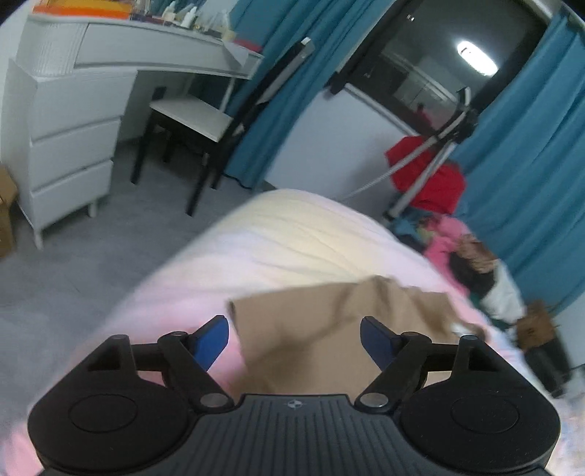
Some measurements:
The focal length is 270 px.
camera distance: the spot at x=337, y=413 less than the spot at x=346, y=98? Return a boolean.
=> True
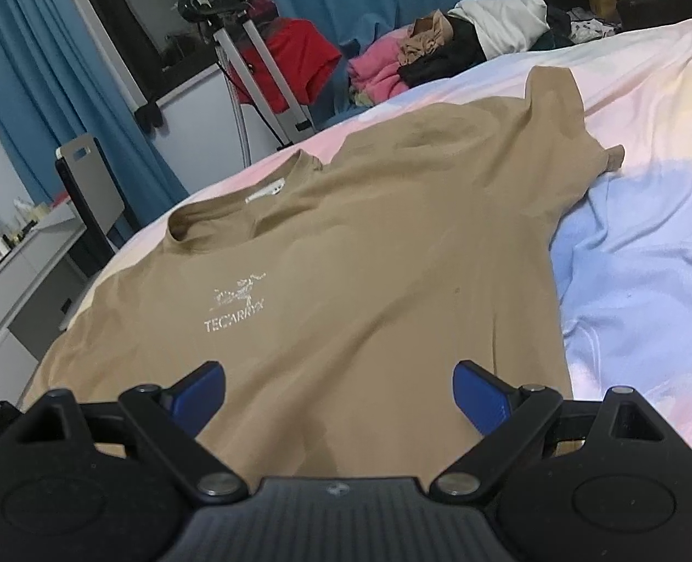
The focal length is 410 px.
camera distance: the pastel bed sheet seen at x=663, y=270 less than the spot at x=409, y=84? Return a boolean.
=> True
